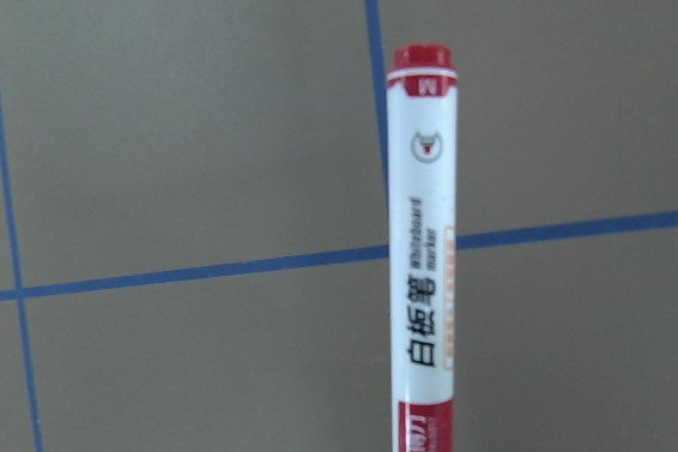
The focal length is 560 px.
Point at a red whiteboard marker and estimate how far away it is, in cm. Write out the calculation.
Location: (422, 92)
Edges: (391, 309), (453, 309)
Span in pixels = 453 - 391 = 62 px
True span ≈ 1.5 cm
Distance = focal length * true span / span in pixels = 560 * 1.5 / 62 = 13.5 cm
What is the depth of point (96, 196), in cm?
51.1
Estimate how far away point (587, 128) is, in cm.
36.1
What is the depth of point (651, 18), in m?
0.344
